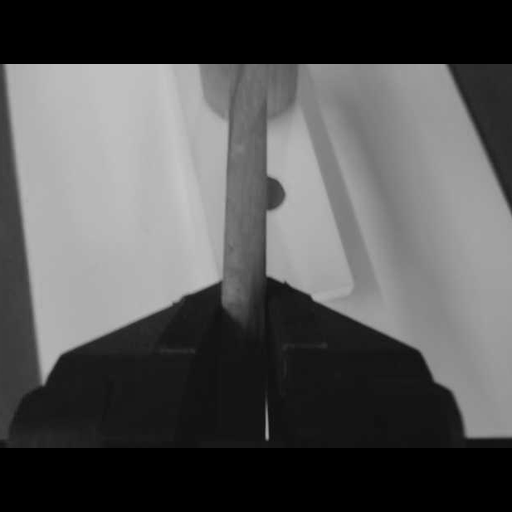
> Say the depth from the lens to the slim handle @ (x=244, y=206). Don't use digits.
thirteen centimetres
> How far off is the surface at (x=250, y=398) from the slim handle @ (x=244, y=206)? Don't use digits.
four centimetres
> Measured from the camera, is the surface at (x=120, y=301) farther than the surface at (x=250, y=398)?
yes
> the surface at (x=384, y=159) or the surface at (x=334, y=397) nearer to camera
the surface at (x=334, y=397)
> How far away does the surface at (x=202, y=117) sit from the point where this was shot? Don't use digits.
twenty-six centimetres
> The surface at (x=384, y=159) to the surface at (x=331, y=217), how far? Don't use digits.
five centimetres
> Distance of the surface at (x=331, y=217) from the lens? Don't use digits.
twenty-four centimetres
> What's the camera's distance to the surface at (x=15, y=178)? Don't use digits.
twenty-seven centimetres
